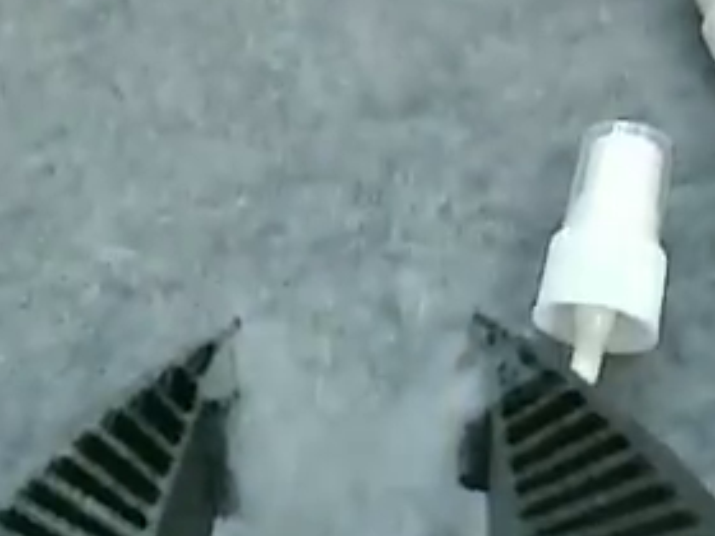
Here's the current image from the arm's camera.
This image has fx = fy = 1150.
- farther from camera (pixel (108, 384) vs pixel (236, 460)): Pixel (108, 384)
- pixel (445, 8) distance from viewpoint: 271 millimetres
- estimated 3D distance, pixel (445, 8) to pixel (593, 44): 36 millimetres
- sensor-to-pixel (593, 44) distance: 260 millimetres
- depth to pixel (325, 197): 252 millimetres
